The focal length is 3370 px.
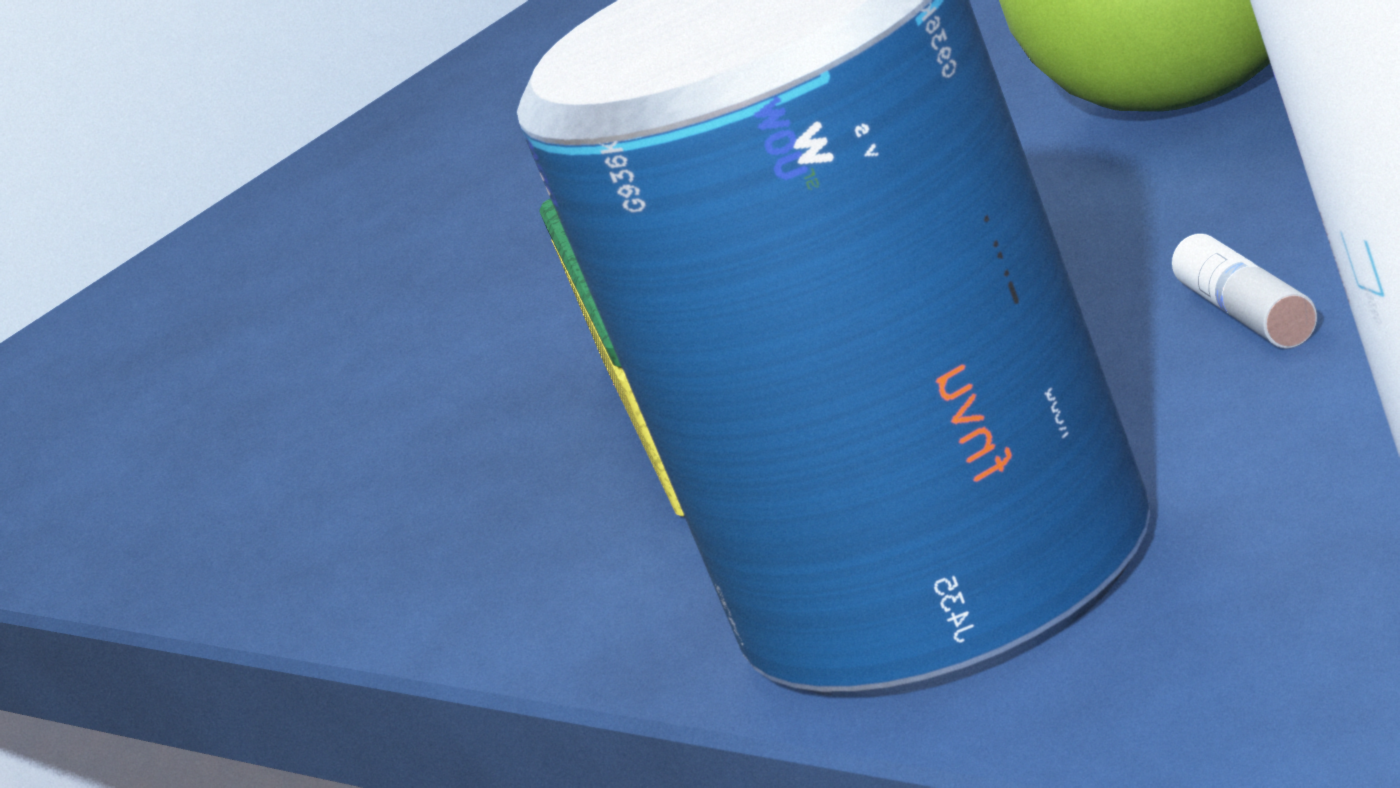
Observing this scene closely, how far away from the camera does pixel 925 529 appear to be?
532 mm

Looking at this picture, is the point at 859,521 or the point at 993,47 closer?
the point at 859,521

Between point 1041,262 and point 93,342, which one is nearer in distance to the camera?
point 1041,262

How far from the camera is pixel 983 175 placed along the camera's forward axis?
1.725 ft

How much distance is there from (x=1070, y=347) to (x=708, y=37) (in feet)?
0.255

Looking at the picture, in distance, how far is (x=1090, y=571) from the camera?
0.546 metres

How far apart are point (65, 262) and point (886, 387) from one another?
45.3 centimetres

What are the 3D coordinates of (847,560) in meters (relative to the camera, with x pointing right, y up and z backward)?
(0.023, -0.026, -0.536)

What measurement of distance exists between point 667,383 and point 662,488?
0.416ft

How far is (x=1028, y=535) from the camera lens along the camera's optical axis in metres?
0.538

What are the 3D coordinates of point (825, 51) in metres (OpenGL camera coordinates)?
(0.019, 0.051, -0.506)

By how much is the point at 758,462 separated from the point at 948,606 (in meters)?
0.038

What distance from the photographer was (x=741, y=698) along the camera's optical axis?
569 mm

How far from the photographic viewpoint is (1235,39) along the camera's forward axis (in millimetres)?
711

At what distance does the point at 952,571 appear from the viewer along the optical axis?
0.535 metres

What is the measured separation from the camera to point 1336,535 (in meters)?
0.544

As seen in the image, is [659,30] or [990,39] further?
[990,39]
